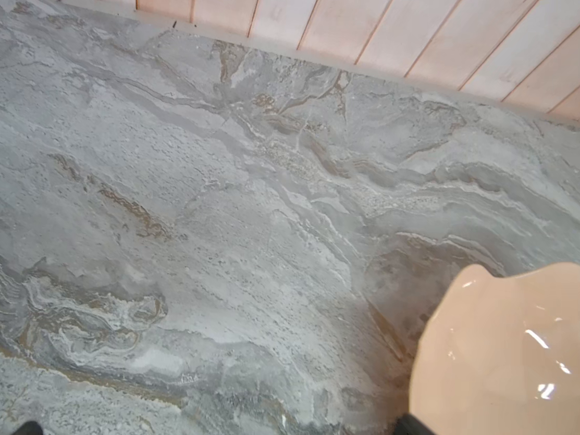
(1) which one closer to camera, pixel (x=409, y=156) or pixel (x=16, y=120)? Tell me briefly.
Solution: Pixel (x=16, y=120), I think.
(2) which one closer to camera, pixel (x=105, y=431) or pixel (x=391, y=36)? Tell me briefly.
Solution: Pixel (x=105, y=431), I think.
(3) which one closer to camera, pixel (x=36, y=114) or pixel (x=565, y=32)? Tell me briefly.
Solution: Pixel (x=36, y=114), I think.
